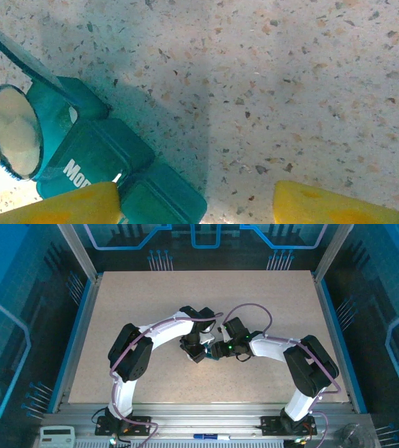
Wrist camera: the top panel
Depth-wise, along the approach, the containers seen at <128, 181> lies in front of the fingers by 0.5 cm.
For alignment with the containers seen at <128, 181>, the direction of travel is left.
